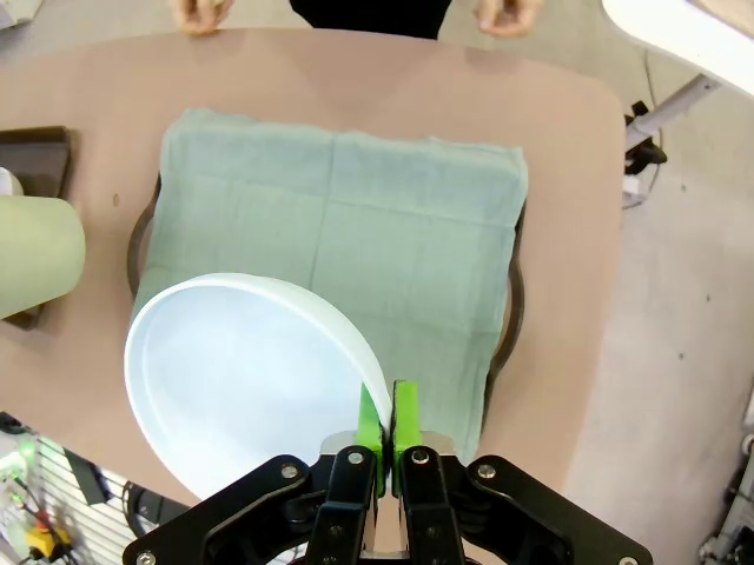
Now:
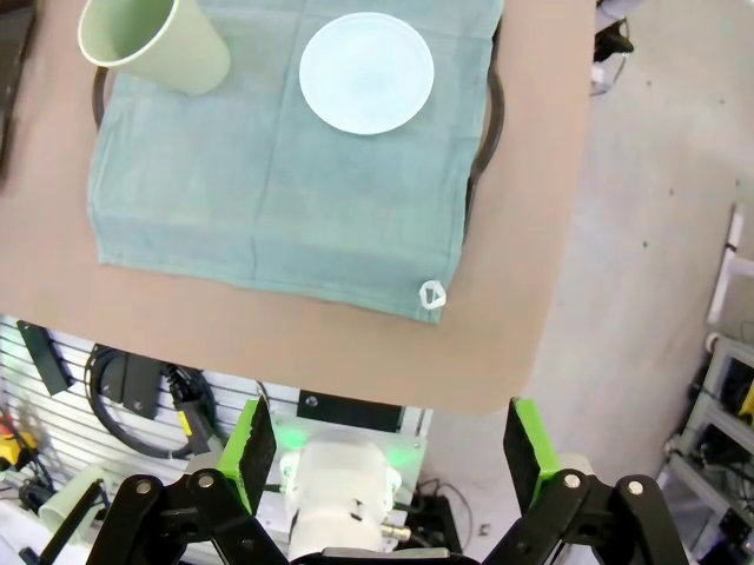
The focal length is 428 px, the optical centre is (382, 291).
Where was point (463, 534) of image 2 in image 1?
out of view
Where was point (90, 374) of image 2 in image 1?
[128, 494]
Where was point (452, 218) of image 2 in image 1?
[471, 410]
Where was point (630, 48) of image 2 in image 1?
[664, 159]
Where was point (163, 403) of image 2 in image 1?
hidden
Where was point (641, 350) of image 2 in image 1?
[677, 460]
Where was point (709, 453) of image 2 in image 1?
[743, 556]
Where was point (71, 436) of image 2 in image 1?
[106, 541]
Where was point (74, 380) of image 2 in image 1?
[112, 495]
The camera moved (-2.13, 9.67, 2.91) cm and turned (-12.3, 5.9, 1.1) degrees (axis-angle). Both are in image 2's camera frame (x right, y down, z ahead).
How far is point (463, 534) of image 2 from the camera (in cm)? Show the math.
In image 1: out of view, so can't triangulate
Estimated depth ~ 160.5 cm
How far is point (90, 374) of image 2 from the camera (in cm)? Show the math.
In image 1: (128, 494)
Lens distortion: too large to triangulate
Estimated depth ~ 58.3 cm
